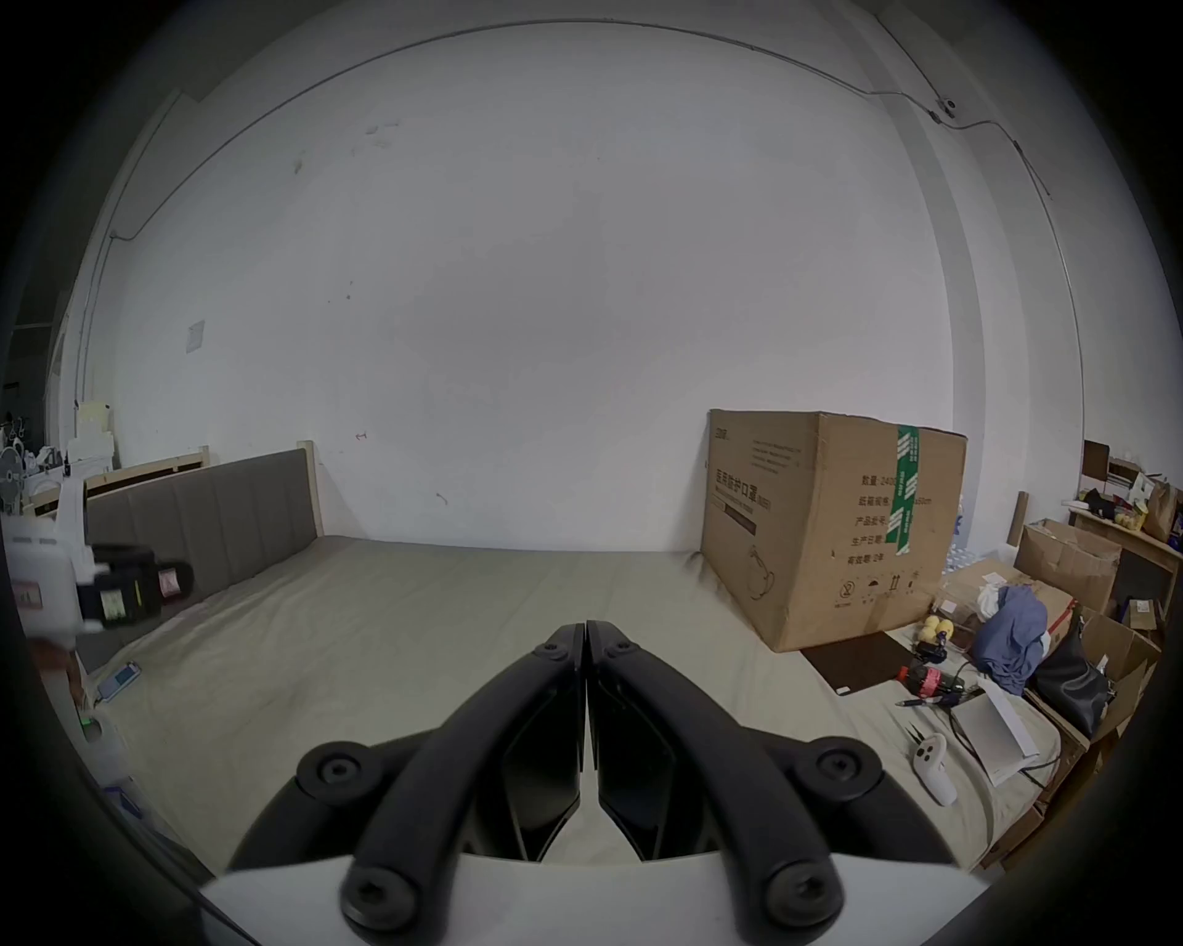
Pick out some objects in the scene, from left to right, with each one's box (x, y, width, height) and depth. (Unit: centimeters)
large brown cardboard box: [702, 410, 264, 242], 56.9 cm
dark brown flat board: [801, 632, 112, 63], 52.3 cm

